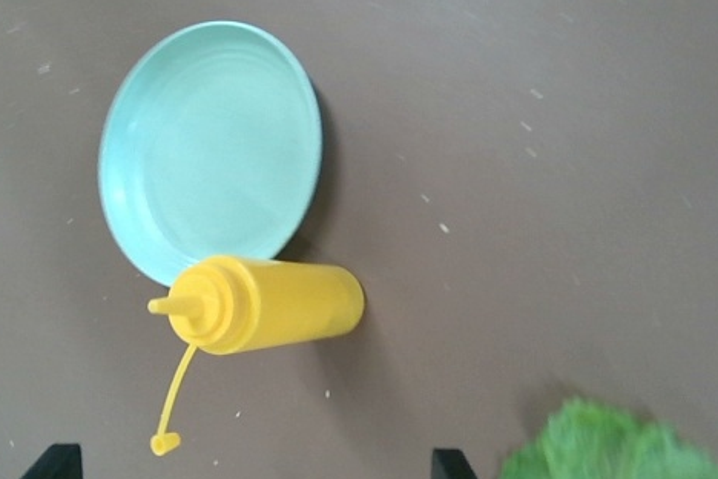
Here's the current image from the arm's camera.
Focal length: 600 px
How much higher or lower than the tool line is the yellow squeeze bottle at (230, 304), as seen by the wrist camera, in millimeters?
up 22 mm

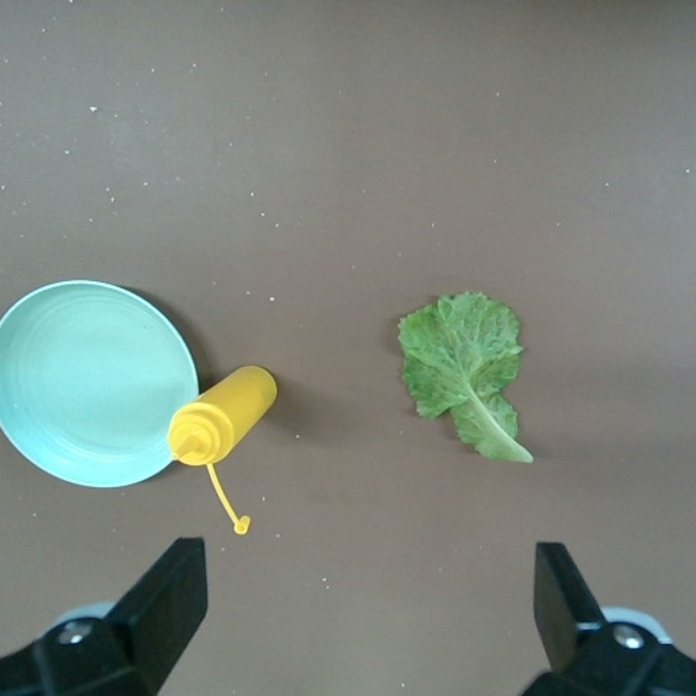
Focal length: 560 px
How much higher or lower than the tool line is the lettuce at (458, 341), as seen by the wrist camera, in millimeters?
up 27 mm

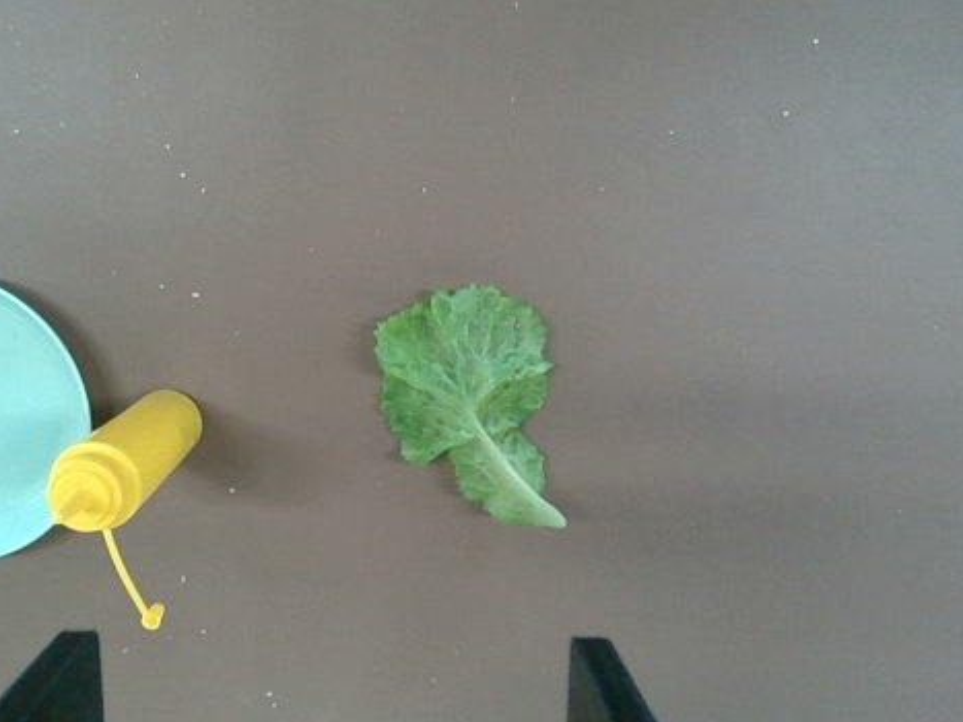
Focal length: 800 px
How much higher or lower than the tool line is the lettuce at (465, 366), as seen by the wrist camera, in millimeters?
up 18 mm

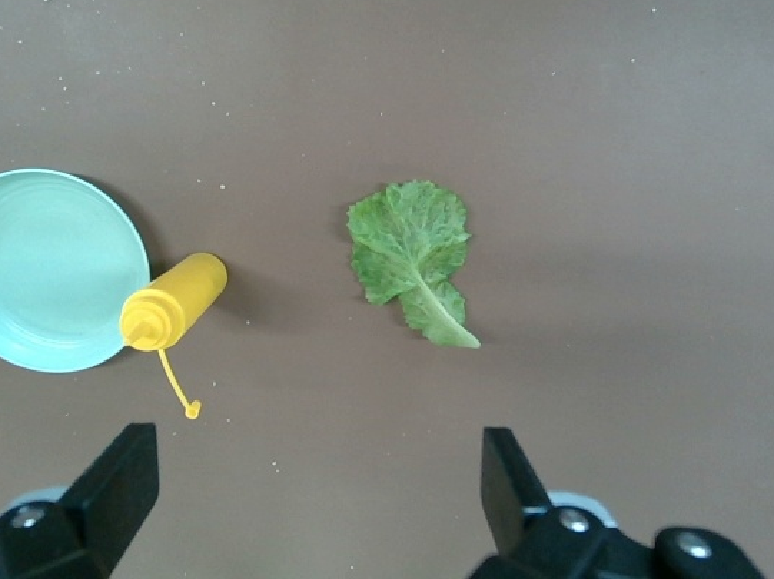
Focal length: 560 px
How much higher or lower than the tool line is the lettuce at (407, 229), as seen by the wrist camera, in millimeters?
up 27 mm

